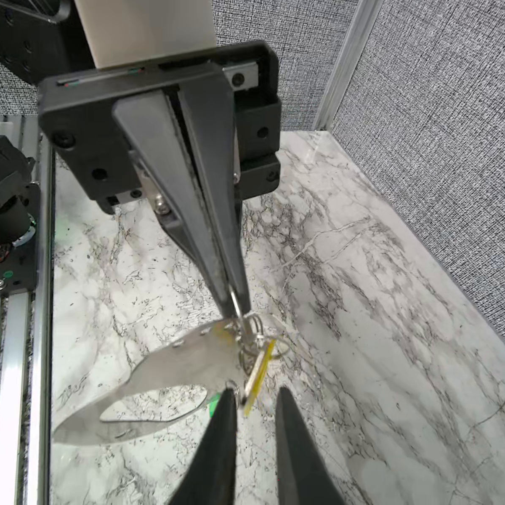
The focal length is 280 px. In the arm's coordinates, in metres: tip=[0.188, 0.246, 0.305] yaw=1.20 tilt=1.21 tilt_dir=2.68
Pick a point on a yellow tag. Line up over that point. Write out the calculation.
Yellow tag: pixel (260, 376)
Where the gripper would land: (250, 409)
Offset right in the image ~ 0.001 m
Offset up in the image ~ 0.008 m
Image right, in the arm's axes = (cos(yaw), sin(yaw)) = (cos(1.20), sin(1.20)) = (0.362, 0.932)
Image up, in the arm's axes = (-sin(yaw), cos(yaw)) = (-0.932, 0.362)
Move = offset right * image right + offset up * image up = 0.001 * (0.362, 0.932) + 0.008 * (-0.932, 0.362) = (-0.007, 0.004) m
New position = tip + move = (0.188, 0.246) + (-0.007, 0.004) = (0.181, 0.250) m
Length of the move = sqrt((-0.007)**2 + 0.004**2) = 0.008 m
Lined up before moving (within 0.02 m)? 0.008 < 0.02, so yes
